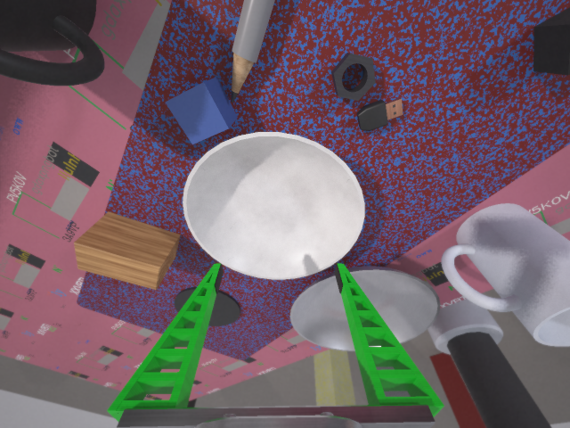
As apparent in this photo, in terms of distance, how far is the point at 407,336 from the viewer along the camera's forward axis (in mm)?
315

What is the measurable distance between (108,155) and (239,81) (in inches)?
5.71

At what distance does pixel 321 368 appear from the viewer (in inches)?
57.78

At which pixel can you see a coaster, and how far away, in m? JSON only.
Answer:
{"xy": [222, 308], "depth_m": 0.344}

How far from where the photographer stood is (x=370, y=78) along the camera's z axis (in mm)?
158

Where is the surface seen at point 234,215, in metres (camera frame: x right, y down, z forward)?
(-0.052, 0.001, 0.241)

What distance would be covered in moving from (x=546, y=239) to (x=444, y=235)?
7.6cm

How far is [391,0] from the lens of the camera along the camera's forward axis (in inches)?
5.70

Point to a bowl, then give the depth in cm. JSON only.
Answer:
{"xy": [273, 205], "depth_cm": 23.3}

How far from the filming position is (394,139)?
0.638 ft

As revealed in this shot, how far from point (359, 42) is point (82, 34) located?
17.2cm

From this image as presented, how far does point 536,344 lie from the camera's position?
5.370 ft

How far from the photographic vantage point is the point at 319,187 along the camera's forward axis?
21.8 cm

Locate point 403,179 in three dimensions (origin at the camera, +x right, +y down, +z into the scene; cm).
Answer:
(10.9, -3.2, 21.6)

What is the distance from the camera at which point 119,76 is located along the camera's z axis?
0.176 meters

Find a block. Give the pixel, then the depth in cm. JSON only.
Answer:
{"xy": [203, 111], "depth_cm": 15.8}

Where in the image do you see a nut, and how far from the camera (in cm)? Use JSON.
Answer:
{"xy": [362, 84], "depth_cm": 16.4}

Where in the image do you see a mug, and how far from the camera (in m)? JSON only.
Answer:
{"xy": [517, 269], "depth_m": 0.184}

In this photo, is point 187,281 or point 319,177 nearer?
point 319,177

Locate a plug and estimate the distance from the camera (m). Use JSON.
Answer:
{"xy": [378, 113], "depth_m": 0.174}

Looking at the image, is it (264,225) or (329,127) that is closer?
(329,127)

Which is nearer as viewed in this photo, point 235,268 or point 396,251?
point 235,268

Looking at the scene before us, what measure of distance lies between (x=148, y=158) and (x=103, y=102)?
0.166 feet
